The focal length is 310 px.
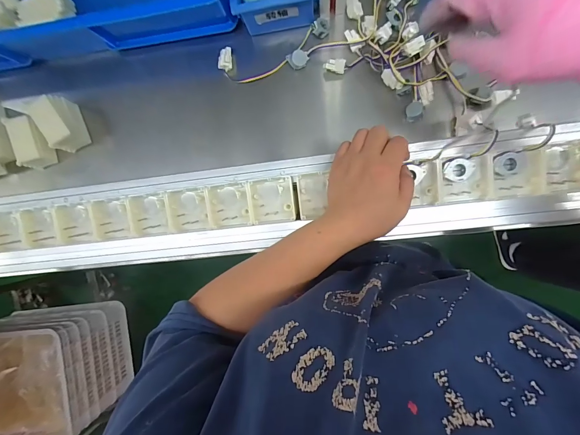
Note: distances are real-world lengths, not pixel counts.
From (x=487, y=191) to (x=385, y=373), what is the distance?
9.27 inches

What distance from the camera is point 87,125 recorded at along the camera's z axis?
1.764ft

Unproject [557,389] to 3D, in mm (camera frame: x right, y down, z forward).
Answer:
(144, 93, 166)

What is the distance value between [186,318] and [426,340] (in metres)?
0.207

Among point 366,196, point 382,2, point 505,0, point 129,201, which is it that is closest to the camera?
point 505,0

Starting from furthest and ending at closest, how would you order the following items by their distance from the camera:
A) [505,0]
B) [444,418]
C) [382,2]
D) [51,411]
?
[51,411], [382,2], [505,0], [444,418]

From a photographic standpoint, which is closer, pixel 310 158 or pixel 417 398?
pixel 417 398

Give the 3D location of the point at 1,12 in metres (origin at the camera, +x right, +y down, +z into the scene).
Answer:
(-0.467, -0.331, 0.499)

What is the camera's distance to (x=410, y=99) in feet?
1.500

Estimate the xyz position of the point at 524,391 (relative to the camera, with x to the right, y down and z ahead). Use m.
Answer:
(0.130, 0.096, 0.171)

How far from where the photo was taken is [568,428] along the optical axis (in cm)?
15.2

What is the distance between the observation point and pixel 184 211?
38.3 cm

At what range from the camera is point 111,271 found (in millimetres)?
1426

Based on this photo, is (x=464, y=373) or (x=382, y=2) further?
(x=382, y=2)

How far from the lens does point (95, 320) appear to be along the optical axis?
113.9 cm

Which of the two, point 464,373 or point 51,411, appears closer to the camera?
point 464,373

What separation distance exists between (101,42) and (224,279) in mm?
450

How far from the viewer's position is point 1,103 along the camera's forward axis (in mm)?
603

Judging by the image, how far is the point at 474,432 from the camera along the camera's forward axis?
167 mm

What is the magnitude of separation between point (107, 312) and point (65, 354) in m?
0.249

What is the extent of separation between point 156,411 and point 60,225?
303 mm

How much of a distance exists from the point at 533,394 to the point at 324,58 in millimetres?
618

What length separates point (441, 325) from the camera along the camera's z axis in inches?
8.42
